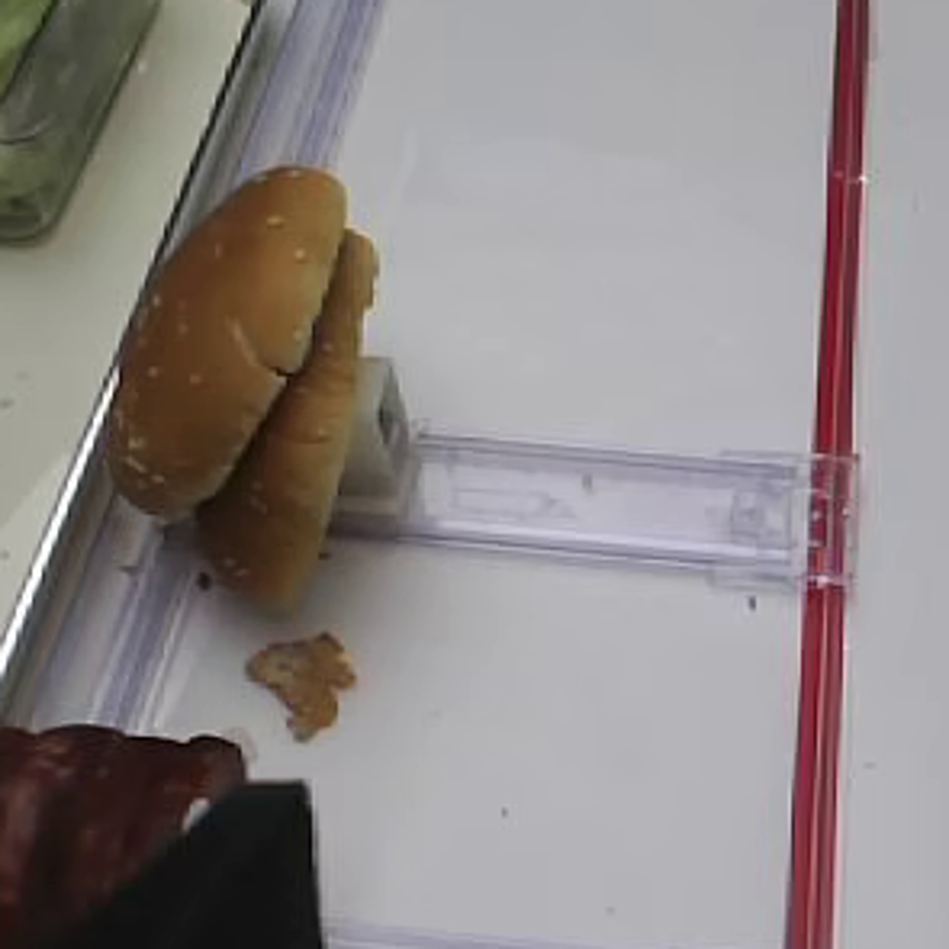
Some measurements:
<question>Looking at the crumb at column 300, row 680, how wide is it?</question>
<answer>2.0 cm</answer>
<question>camera to the crumb at column 300, row 680 distance pls
A) 37.3 cm
B) 9.1 cm
C) 18.4 cm</question>
<answer>A</answer>
